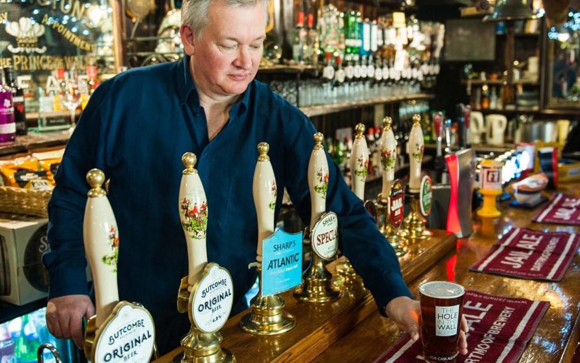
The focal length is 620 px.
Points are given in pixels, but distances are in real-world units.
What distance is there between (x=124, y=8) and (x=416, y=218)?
2.31 m

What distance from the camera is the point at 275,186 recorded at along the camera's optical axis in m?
1.40

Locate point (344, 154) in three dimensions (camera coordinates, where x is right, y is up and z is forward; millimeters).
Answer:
(479, 242, 5495)

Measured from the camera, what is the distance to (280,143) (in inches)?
70.4

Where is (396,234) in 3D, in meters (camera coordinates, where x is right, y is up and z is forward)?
(0.36, -0.18, 2.11)

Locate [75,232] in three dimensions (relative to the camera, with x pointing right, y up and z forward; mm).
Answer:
(-540, -130, 1609)

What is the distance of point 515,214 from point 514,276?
1015mm

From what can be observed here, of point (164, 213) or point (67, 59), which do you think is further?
point (67, 59)

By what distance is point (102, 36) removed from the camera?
361 centimetres

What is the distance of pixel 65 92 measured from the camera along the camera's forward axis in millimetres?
3083

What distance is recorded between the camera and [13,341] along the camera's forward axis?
261cm

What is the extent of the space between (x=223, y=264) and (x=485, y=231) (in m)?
1.34

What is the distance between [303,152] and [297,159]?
0.09ft

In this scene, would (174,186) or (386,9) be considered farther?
(386,9)

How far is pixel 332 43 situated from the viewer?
16.6 feet

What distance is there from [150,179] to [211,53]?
0.40 metres

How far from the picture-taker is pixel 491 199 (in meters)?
2.92

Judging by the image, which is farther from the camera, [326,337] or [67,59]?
[67,59]

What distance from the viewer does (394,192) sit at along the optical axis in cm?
200

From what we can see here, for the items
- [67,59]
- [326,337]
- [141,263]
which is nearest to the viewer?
[326,337]

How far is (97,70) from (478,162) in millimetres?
2167

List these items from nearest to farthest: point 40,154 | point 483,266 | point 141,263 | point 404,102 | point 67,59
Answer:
point 141,263, point 483,266, point 40,154, point 67,59, point 404,102

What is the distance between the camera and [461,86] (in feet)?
25.0
